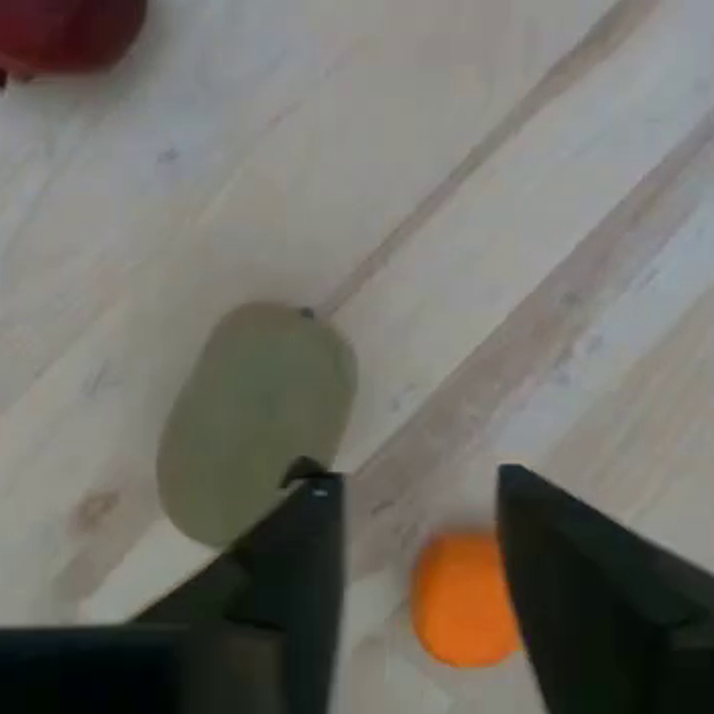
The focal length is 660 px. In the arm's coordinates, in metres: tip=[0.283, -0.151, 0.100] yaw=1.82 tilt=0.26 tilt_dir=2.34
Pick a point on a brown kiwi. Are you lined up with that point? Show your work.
Brown kiwi: at (255, 415)
Spot straight below the gripper: (321, 368)
Error right in the picture ≈ -0.021 m
Error up in the picture ≈ -0.010 m
Picture right, in the arm's axes = (cos(yaw), sin(yaw)) = (cos(1.82), sin(1.82)) = (-0.247, 0.969)
Picture up, in the arm's axes = (-sin(yaw), cos(yaw)) = (-0.969, -0.247)
Move = error right × picture right + error up × picture up = -0.021 × (-0.247, 0.969) + (-0.010) × (-0.969, -0.247) = (0.015, -0.018) m
Target = tip + move = (0.283, -0.151) + (0.015, -0.018) = (0.298, -0.169) m
Distance to move = √(0.015² + (-0.018)²) = 0.023 m
Lined up (within 0.02 m)? 0.023 ≥ 0.02, so no
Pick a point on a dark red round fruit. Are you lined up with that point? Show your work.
Dark red round fruit: at (49, 31)
Spot straight below the gripper: (321, 368)
Error right in the picture ≈ -0.064 m
Error up in the picture ≈ 0.086 m
Picture right, in the arm's axes = (cos(yaw), sin(yaw)) = (cos(1.82), sin(1.82)) = (-0.247, 0.969)
Picture up, in the arm's axes = (-sin(yaw), cos(yaw)) = (-0.969, -0.247)
Move = error right × picture right + error up × picture up = -0.064 × (-0.247, 0.969) + 0.086 × (-0.969, -0.247) = (-0.068, -0.083) m
Target = tip + move = (0.283, -0.151) + (-0.068, -0.083) = (0.215, -0.234) m
Distance to move = √((-0.068)² + (-0.083)²) = 0.107 m
Lined up (within 0.02 m)? 0.107 ≥ 0.02, so no
